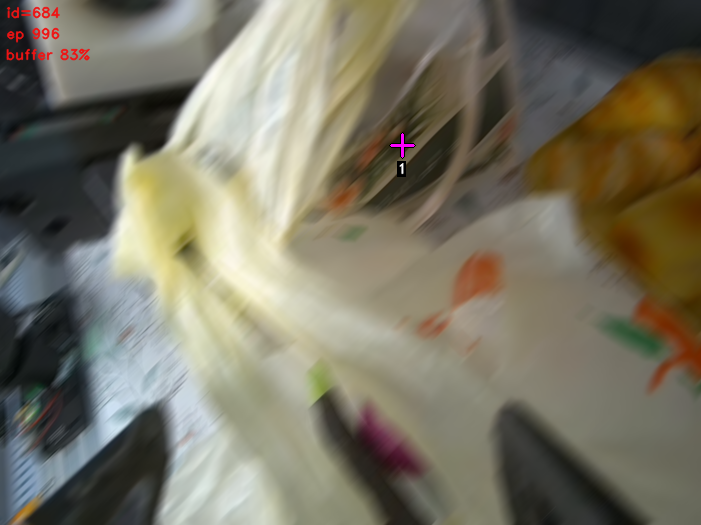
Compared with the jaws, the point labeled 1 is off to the right.
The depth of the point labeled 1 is 29.1cm.
